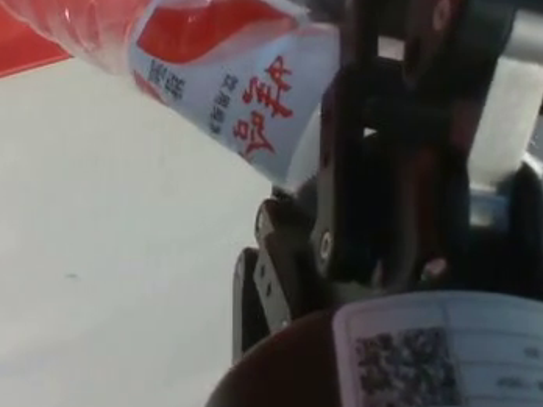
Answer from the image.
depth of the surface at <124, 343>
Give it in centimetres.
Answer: 64.6 cm.
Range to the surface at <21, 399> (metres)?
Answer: 0.600 m.
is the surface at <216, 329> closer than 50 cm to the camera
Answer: No.
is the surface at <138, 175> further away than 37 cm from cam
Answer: Yes.
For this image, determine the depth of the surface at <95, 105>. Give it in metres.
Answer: 0.477 m.
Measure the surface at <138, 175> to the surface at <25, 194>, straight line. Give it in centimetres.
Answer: 7.6 cm.
